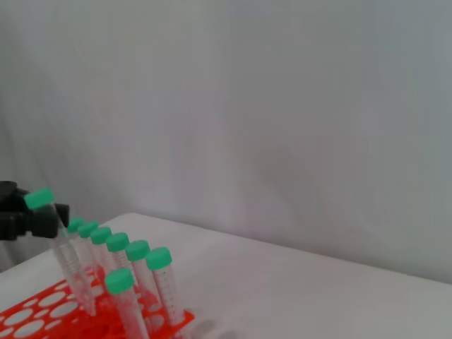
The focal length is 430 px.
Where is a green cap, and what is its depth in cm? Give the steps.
Position in the image: (159, 259)
Edges: (146, 262), (170, 254)
Span in the image = √((170 − 146)² + (262 − 254)²) = 25 px
True span ≈ 2.0 cm
Distance from the camera = focal length × true span / span in the image = 430 × 2.0 / 25 = 34.4 cm
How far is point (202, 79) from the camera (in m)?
0.58
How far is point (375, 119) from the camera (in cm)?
43.6
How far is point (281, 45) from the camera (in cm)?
47.9
